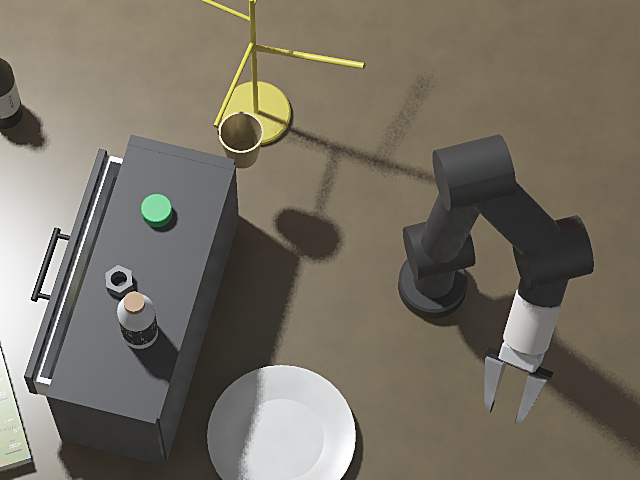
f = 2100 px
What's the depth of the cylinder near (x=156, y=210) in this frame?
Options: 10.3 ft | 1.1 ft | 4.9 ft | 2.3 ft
10.3 ft
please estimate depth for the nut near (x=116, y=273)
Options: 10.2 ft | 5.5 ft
10.2 ft
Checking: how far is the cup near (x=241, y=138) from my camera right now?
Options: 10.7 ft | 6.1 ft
10.7 ft
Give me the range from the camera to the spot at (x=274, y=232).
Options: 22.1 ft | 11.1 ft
11.1 ft
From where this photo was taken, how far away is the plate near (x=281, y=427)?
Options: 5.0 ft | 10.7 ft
10.7 ft
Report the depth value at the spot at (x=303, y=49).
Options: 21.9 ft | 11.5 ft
11.5 ft
